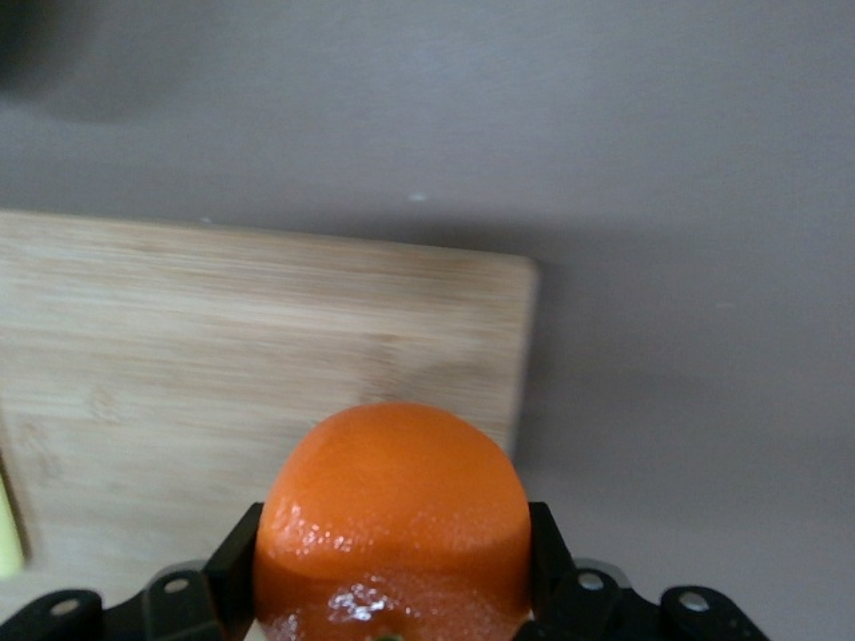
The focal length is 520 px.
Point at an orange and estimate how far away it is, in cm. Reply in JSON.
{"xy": [396, 530], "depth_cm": 11.3}
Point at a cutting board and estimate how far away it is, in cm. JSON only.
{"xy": [174, 354], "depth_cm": 21.6}
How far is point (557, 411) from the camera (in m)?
0.23
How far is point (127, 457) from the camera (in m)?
0.23
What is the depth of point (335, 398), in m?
0.22
